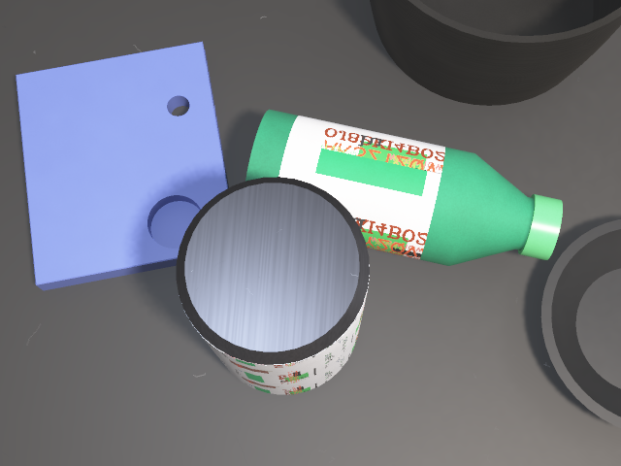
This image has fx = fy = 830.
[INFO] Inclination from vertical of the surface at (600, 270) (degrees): 48
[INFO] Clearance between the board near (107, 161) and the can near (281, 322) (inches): 0.2
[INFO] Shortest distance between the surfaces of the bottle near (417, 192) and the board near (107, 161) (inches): 0.3
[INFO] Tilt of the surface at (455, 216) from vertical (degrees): 63
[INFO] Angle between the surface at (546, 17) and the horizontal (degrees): 0
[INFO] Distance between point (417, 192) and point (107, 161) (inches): 6.5
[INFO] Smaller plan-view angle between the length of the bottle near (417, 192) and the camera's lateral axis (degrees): 14
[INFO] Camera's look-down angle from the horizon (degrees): 73
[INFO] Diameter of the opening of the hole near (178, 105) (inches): 0.5
